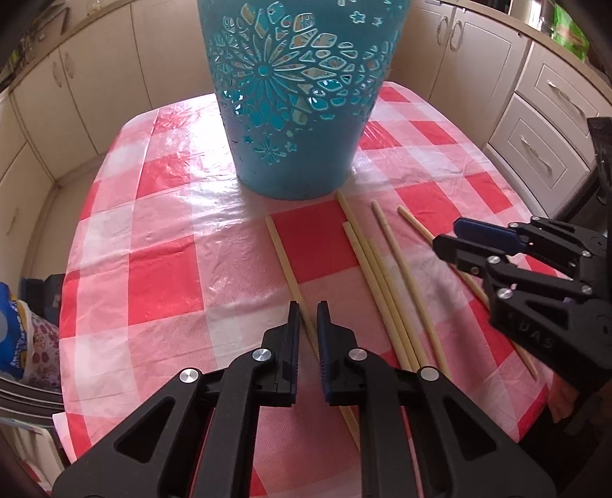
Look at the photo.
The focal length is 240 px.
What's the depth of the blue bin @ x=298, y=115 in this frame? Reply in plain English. Its depth is about 11.0 centimeters.
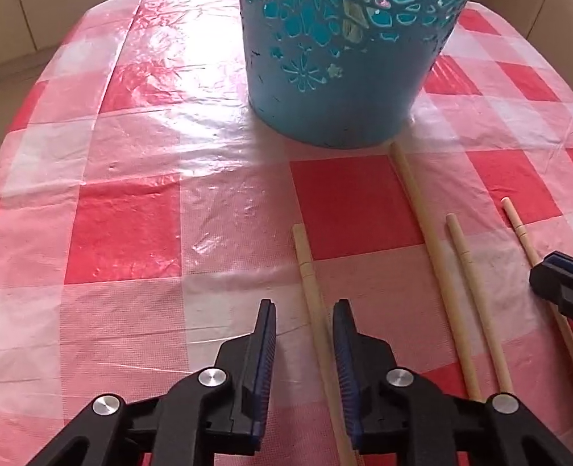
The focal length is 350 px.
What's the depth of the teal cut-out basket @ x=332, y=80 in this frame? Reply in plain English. Its depth is about 14.4 centimeters.
